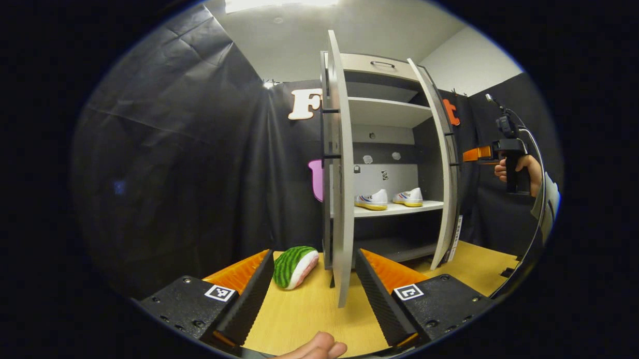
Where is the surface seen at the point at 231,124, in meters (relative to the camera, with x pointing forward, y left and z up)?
(0.641, 0.403, 0.285)

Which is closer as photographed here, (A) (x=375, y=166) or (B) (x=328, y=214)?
(B) (x=328, y=214)

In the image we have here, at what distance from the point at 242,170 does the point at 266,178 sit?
22.3 centimetres

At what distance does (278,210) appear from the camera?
3.345 ft

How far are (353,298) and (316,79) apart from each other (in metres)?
1.475

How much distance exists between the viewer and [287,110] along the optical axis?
1.075 metres

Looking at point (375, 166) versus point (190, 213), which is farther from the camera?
point (375, 166)

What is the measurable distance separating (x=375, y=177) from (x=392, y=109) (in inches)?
14.53

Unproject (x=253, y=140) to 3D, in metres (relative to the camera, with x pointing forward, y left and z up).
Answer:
(0.944, 0.406, 0.277)

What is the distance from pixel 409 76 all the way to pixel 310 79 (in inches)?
32.01

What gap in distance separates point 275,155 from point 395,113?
77.2 cm

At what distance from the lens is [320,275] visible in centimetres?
59.7

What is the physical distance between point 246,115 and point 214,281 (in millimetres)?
928

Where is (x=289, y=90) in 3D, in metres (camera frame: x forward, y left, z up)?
(1.082, 0.227, 0.779)

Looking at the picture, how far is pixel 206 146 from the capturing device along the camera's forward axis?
479 mm

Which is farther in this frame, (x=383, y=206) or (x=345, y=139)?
(x=383, y=206)

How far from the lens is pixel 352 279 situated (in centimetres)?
49.4

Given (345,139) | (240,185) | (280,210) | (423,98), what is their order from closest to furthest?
(345,139) < (423,98) < (240,185) < (280,210)

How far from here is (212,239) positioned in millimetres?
483

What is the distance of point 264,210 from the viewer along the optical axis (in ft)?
3.205

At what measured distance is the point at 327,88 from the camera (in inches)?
19.31

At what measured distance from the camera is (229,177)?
65.7 centimetres

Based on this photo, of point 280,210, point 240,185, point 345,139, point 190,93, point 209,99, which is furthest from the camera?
point 280,210
